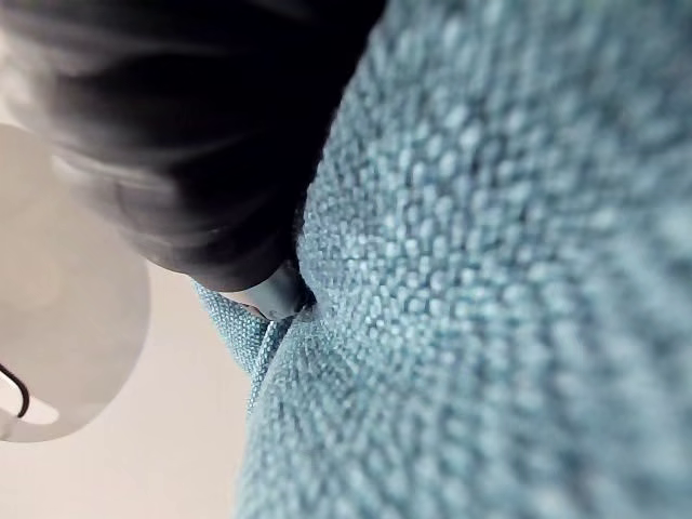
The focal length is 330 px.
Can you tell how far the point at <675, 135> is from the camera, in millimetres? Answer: 33 millimetres
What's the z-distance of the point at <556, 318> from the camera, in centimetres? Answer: 4.0 centimetres
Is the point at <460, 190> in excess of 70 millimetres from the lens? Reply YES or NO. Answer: NO
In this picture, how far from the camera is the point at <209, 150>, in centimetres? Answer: 5.2 centimetres
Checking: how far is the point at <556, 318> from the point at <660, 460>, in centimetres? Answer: 1.6 centimetres
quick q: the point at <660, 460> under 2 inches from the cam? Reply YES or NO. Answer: YES
